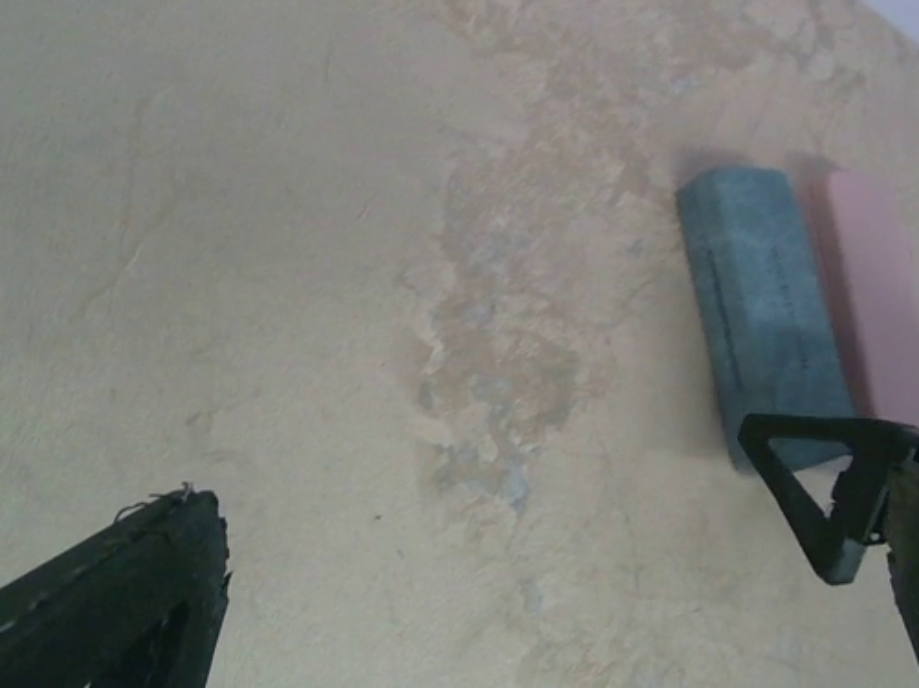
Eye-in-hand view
Please say if the pink case at pixel (x=861, y=243) is on the left or right of the tool. Answer in a sentence.
The side of the gripper that the pink case at pixel (x=861, y=243) is on is the right.
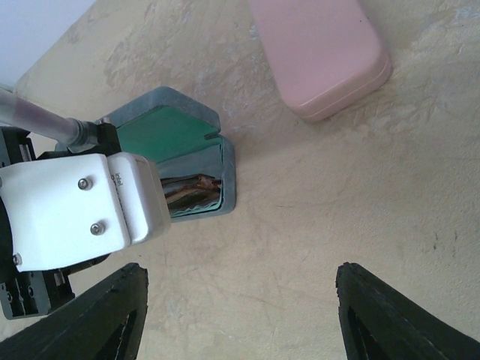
Please say if the pink case at pixel (x=328, y=59) is on the left or right of the tool. Answer in a sentence.
The side of the gripper that the pink case at pixel (x=328, y=59) is on is the right.
